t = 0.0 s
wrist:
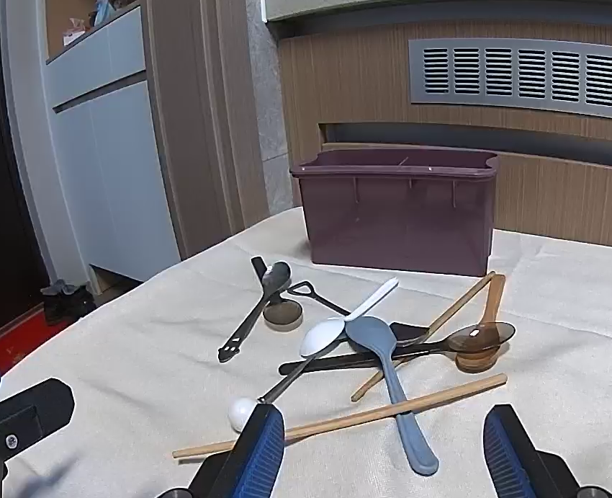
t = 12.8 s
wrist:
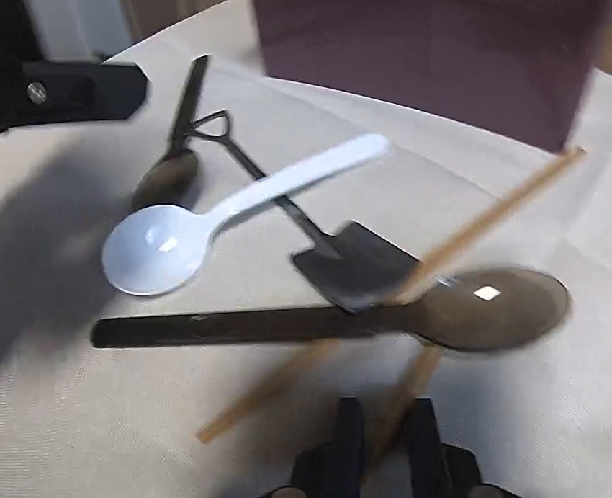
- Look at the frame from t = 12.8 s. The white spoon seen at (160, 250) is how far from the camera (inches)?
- about 6.6 inches
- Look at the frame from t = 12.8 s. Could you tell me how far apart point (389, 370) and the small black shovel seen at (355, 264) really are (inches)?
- about 1.6 inches
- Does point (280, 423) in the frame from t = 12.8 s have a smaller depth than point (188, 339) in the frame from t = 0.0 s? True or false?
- true
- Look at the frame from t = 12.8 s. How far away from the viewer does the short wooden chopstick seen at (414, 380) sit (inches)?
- about 4.9 inches
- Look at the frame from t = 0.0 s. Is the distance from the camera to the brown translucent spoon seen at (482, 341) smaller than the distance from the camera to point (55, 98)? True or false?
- true
